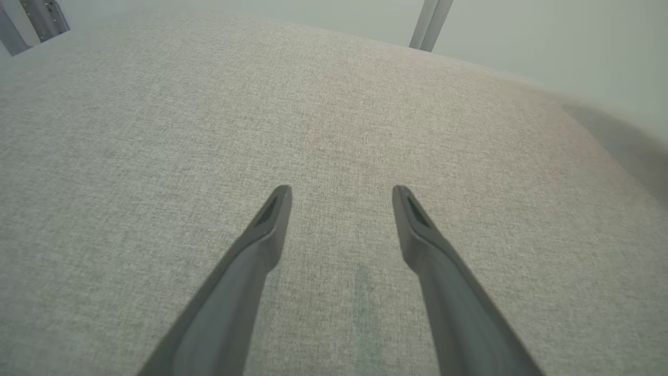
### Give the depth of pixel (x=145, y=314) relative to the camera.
11.0 cm

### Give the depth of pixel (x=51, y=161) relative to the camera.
14.5 cm

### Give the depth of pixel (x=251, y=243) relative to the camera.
7.6 cm

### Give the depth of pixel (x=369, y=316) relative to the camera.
12.5 cm

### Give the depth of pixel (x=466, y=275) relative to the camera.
6.6 cm

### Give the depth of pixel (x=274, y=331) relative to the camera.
11.5 cm

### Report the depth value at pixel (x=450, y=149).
20.6 cm

